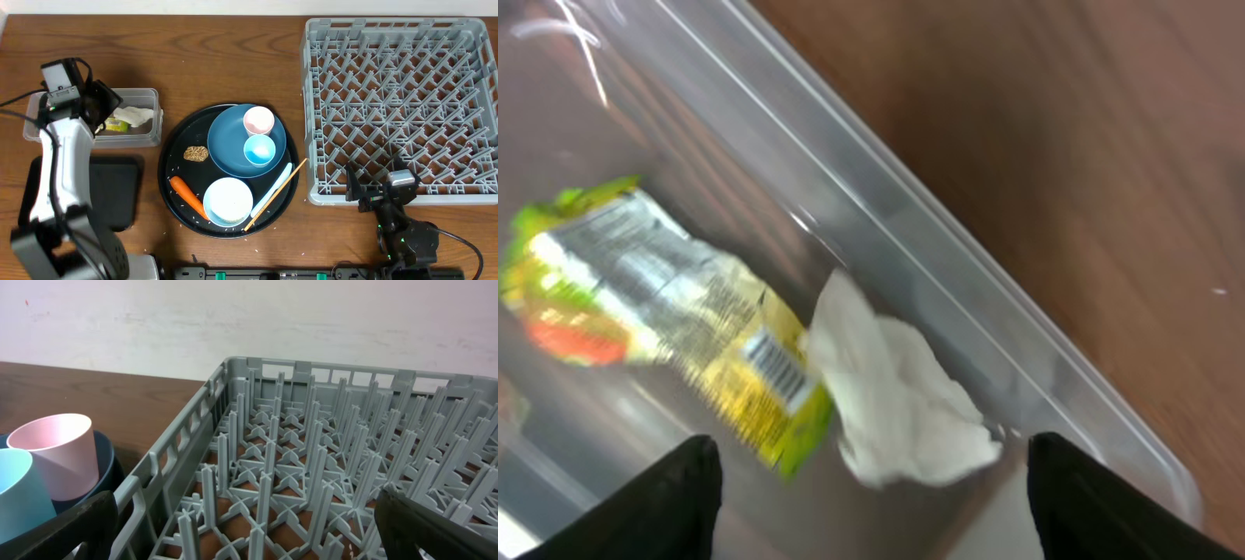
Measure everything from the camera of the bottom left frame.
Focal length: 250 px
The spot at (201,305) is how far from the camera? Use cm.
The spot at (201,305) sits about 55.7 cm away.
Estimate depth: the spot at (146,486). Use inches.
I'd estimate 9.5 in.
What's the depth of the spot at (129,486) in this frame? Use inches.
The camera is 7.9 in from the spot at (129,486).
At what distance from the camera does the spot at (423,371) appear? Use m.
0.456 m, roughly.
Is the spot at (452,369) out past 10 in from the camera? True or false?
true
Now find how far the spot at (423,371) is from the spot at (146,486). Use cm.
I get 49.4 cm.
